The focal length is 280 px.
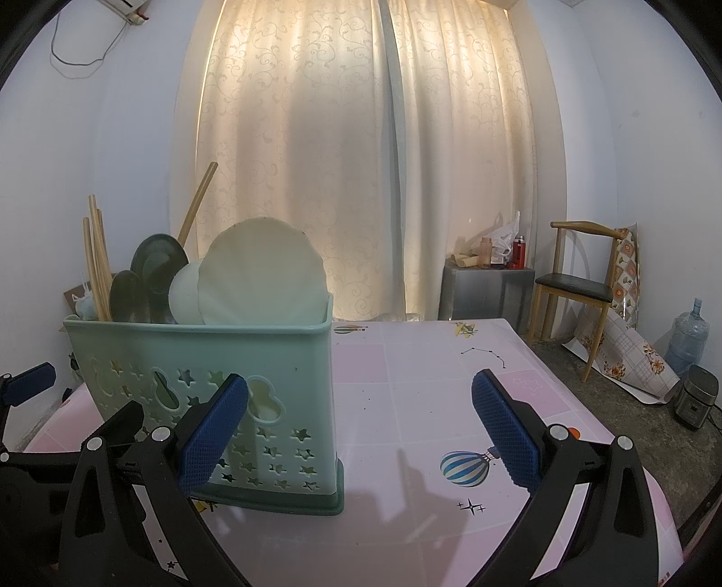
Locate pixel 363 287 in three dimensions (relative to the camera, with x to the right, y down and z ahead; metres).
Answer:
(0.067, -0.064, 1.420)

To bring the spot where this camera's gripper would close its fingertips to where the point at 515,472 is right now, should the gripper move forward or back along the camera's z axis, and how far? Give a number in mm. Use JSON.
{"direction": "back", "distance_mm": 62}

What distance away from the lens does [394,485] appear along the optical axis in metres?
0.187

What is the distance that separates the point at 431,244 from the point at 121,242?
1621 mm

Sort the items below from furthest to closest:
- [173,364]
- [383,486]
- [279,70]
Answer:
[279,70], [383,486], [173,364]

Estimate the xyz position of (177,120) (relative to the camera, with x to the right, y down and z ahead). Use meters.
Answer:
(-0.799, -0.830, 0.927)

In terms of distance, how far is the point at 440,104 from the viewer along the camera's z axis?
110.5 cm

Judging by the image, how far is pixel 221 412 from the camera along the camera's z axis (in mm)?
89

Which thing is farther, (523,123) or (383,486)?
(523,123)

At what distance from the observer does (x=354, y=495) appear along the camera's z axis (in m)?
0.179

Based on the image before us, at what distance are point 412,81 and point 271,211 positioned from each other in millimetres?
992

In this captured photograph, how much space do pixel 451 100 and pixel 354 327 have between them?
1.365m

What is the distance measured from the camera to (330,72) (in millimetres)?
1065

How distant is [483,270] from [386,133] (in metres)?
0.808

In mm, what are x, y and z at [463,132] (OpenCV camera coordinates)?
(587, -875, 1208)

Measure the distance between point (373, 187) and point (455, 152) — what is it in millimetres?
478

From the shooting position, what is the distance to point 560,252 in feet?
3.682

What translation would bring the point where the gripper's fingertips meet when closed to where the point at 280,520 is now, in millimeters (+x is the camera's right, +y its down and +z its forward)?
(-51, 119, 23)

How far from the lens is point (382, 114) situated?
115.8cm

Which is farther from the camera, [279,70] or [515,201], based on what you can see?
[515,201]

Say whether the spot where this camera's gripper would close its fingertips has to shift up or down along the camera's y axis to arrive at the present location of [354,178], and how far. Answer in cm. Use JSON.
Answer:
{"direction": "up", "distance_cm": 61.4}

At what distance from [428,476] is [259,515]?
0.444ft

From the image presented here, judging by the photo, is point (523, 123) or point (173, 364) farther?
point (523, 123)

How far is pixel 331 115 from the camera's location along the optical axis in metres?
1.149

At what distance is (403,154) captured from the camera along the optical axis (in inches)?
48.04

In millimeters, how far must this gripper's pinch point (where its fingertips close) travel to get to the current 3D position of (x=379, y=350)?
278

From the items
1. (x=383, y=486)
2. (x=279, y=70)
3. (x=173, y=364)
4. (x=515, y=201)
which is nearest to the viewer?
(x=173, y=364)
